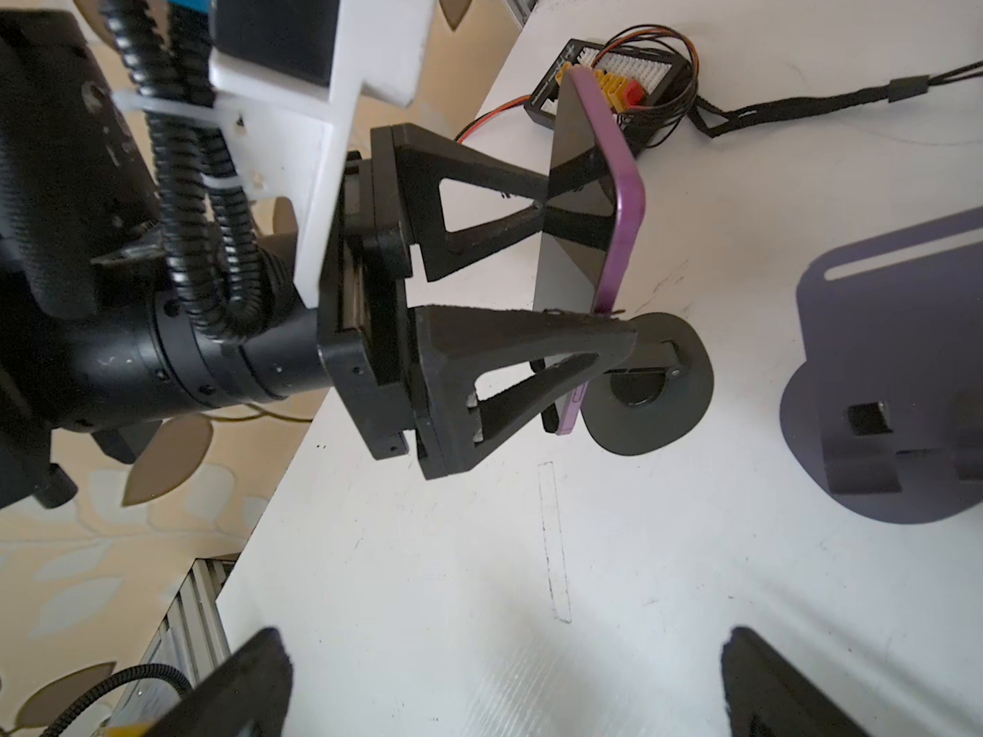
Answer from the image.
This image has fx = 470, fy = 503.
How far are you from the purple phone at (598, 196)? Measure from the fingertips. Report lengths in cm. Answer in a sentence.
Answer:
The purple phone at (598, 196) lies roughly 12.5 centimeters from the fingertips.
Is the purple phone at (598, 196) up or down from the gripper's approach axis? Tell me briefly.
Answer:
The gripper should go up.
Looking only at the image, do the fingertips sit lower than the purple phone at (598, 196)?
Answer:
Yes.
